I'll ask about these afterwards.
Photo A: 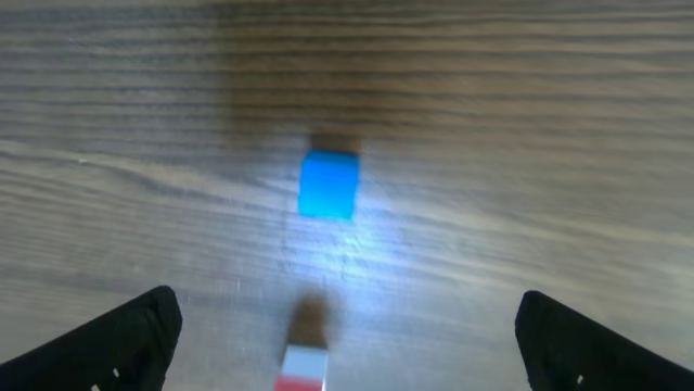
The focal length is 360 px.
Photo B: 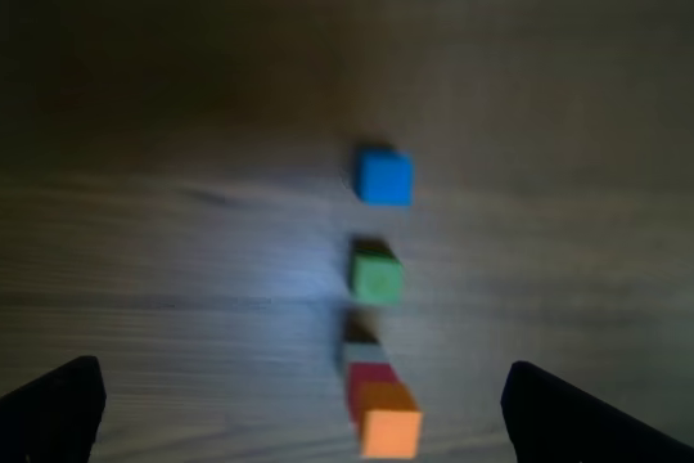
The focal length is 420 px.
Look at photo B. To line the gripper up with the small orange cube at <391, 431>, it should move four centimetres right and ten centimetres down.
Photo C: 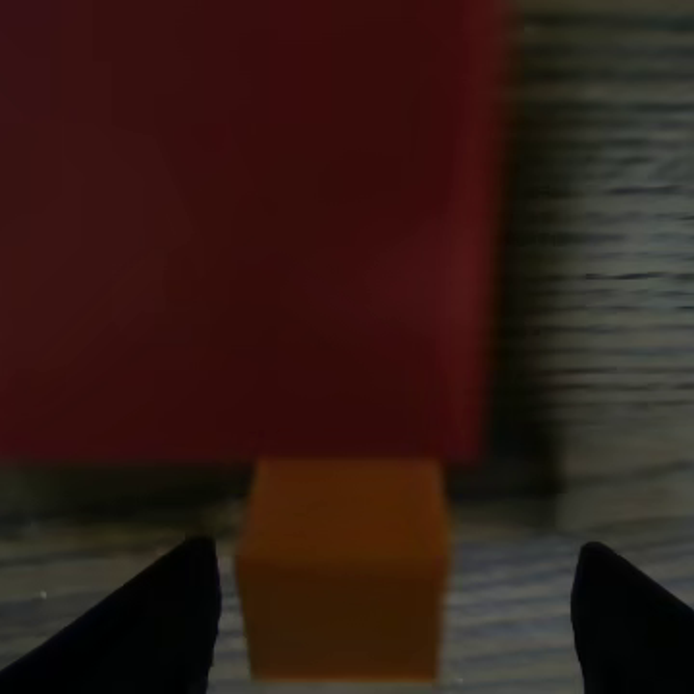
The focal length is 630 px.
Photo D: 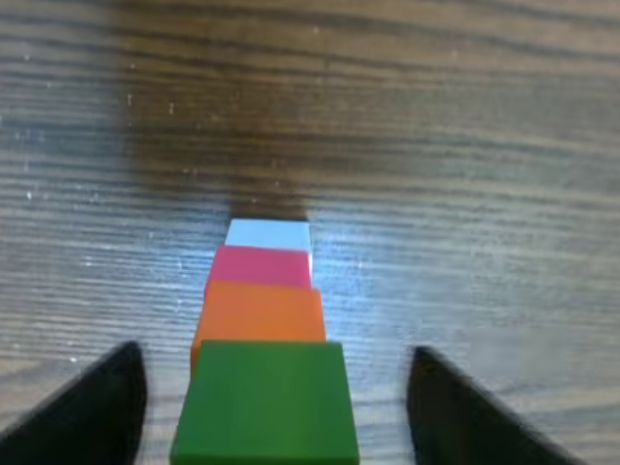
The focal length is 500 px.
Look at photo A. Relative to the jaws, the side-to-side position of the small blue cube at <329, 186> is one centimetre left.
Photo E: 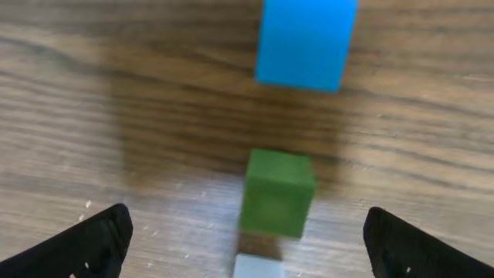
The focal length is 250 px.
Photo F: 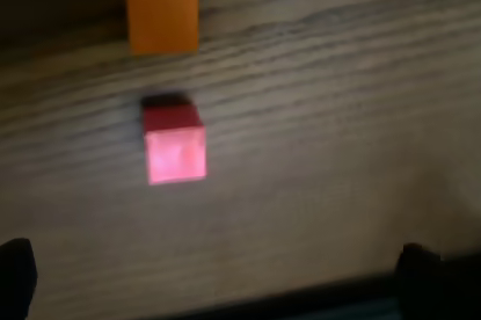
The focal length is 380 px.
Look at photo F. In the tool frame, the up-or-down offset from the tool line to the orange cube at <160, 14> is five centimetres up.
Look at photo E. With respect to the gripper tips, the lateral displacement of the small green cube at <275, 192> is one centimetre right.
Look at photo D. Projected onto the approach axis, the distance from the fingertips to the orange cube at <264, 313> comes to one centimetre.
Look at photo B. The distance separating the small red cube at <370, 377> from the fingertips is fourteen centimetres.
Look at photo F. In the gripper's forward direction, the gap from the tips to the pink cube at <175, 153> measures seven centimetres.
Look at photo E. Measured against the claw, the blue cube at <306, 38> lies right.
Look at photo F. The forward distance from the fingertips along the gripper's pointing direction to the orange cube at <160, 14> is seven centimetres.
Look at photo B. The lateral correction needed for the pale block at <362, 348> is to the right.
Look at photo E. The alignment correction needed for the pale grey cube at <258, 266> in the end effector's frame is one centimetre right and four centimetres down.
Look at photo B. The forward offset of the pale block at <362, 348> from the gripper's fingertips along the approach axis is fourteen centimetres.
